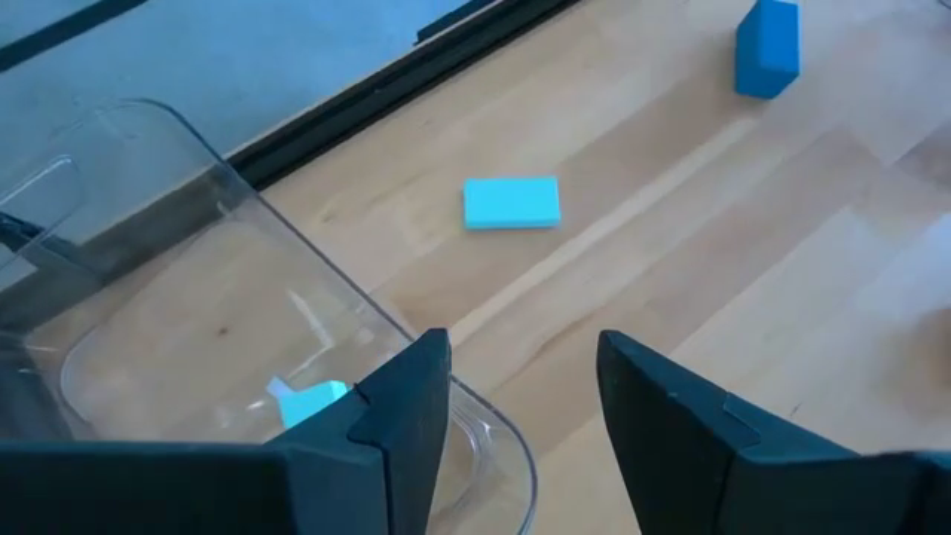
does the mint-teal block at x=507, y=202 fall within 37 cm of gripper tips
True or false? true
